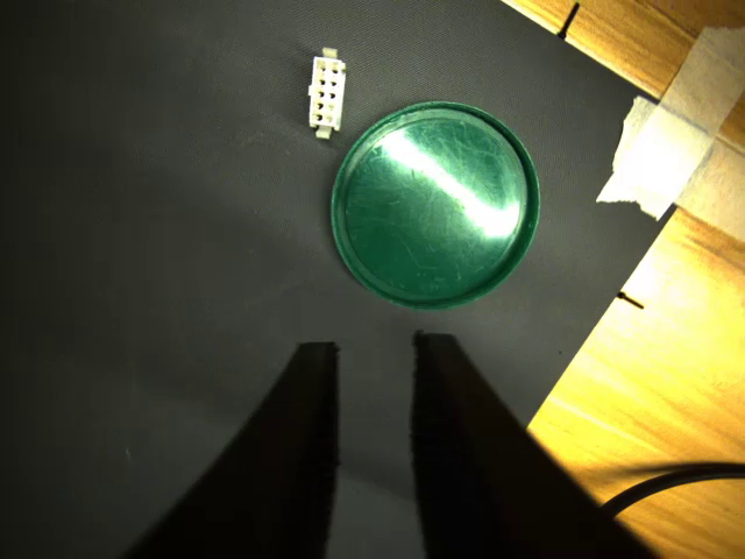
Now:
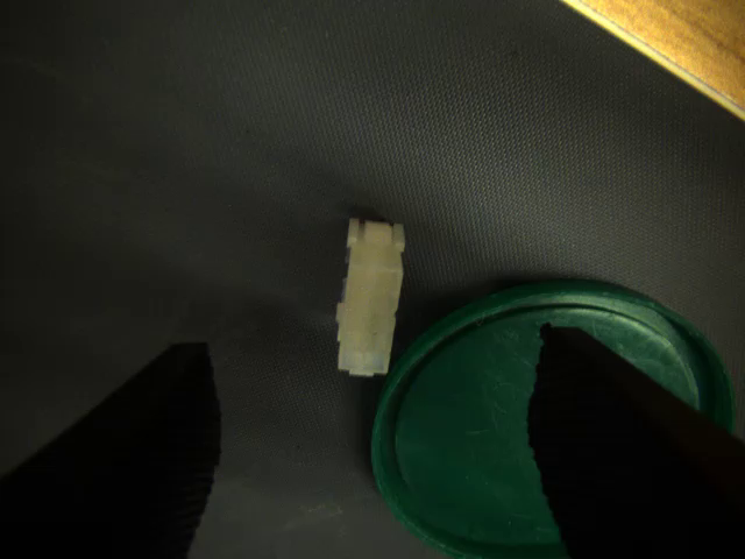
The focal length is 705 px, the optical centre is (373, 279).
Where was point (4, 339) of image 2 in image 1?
[70, 148]
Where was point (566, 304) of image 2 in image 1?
[430, 105]
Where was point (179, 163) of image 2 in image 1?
[186, 20]
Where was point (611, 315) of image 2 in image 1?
[459, 111]
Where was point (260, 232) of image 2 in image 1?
[236, 65]
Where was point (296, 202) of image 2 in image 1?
[258, 44]
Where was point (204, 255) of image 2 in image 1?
[201, 82]
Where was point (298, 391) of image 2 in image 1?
[264, 182]
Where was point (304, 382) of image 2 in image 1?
[268, 175]
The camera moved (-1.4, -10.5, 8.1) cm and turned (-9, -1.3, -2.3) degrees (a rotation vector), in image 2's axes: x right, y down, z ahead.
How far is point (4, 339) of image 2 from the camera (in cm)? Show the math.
Same point in image 1: (70, 148)
Lens distortion: small
Without the rotation = (70, 148) rotated by (9, 1.3, 2.3) degrees = (84, 18)
Disparity in y = 18 − 339 = -321 px
Pixels from centre = 18 − 279 = -261 px
Depth = (focal length × move down − pixels from centre × move ahead) ÷ disparity = (705 × (-10.5) − (-261) × 8.1) ÷ (-321) = (-7402.5 − (-2114.1)) ÷ (-321) = -5288.4 ÷ (-321) = 16.5 cm
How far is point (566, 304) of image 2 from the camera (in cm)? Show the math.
Same point in image 1: (430, 105)
Lens distortion: small
Without the rotation = (430, 105) rotated by (9, 1.3, 2.3) degrees = (459, -16)
Disparity in y = -16 − 304 = -320 px
Pixels from centre = -16 − 279 = -295 px
Depth = (focal length × move down − pixels from centre × move ahead) ÷ disparity = (705 × (-10.5) − (-295) × 8.1) ÷ (-320) = (-7402.5 − (-2389.5)) ÷ (-320) = -5013 ÷ (-320) = 15.7 cm
